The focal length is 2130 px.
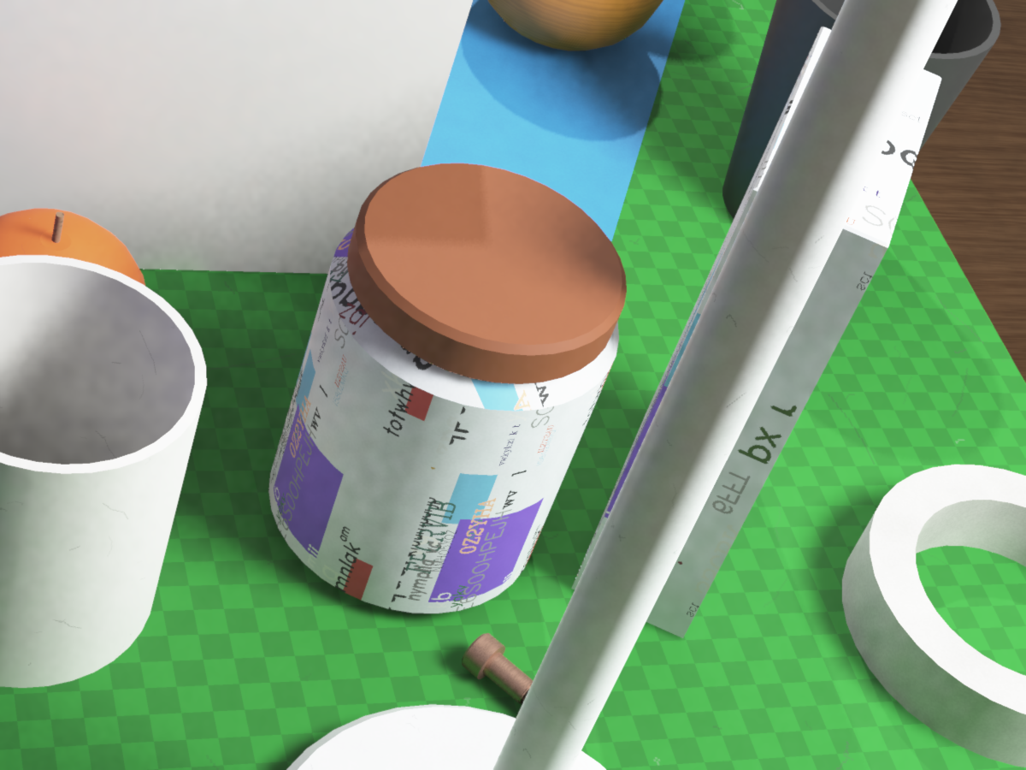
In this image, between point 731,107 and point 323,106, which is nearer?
point 323,106

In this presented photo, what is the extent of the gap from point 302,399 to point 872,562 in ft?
0.63

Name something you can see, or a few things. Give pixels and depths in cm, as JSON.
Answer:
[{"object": "jar", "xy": [445, 386], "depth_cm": 57.3}]

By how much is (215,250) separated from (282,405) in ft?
0.21

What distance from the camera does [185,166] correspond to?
0.69 metres

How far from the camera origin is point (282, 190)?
2.314 ft

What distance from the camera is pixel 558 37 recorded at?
846 millimetres

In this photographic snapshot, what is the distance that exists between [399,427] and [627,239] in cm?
23.7

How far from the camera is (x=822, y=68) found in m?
0.38

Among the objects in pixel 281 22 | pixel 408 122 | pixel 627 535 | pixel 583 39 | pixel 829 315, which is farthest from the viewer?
pixel 583 39

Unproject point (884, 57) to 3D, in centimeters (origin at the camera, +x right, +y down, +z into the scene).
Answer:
(6.4, -5.7, 36.9)

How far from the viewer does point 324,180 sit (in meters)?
0.71

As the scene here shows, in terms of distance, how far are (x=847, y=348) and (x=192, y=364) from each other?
30.6 centimetres

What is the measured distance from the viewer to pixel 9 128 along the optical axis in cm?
65.8

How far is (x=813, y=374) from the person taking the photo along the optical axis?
1.919ft

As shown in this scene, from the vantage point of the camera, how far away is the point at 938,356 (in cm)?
80.1

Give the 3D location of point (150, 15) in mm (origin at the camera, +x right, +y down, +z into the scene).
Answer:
(-109, -111, 640)

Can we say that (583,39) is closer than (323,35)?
No
